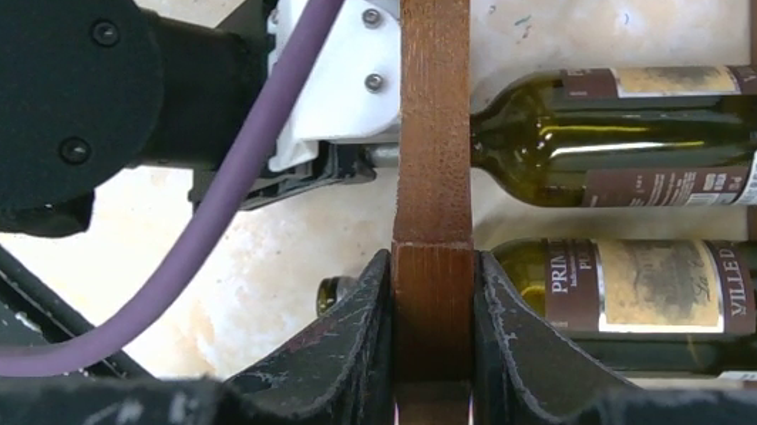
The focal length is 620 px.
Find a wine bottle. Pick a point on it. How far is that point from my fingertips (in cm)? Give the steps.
Where the fingertips would meet: at (437, 264), depth ≈ 14.9 cm
Wine bottle: at (749, 310), depth ≈ 29.7 cm
Forward = object depth − fingertip depth = 29.7 − 14.9 = 14.8 cm
Right of the fingertips ≈ 14.7 cm
Down from the fingertips ≈ 4.3 cm
Total distance = √(forward² + right² + down²) = √(14.8² + 14.7² + 4.3²) = 21.3 cm
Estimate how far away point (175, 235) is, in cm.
36.8
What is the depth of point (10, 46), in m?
0.125
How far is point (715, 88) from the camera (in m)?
0.300
